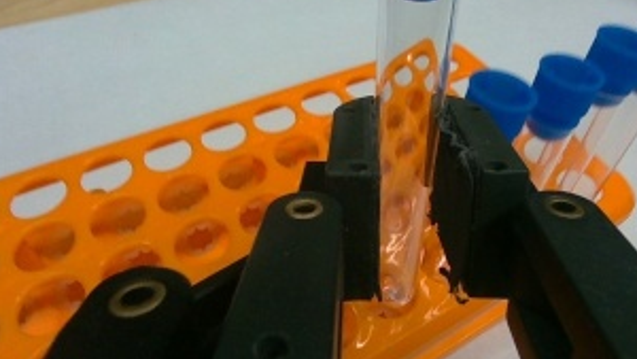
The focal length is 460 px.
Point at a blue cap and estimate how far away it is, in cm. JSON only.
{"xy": [500, 92], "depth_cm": 9.3}
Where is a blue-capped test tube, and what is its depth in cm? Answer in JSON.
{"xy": [612, 130], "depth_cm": 15.5}
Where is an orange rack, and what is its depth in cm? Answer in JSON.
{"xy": [158, 200], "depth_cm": 16.5}
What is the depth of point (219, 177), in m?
0.17
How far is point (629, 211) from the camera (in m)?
0.18
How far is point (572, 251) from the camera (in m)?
0.06
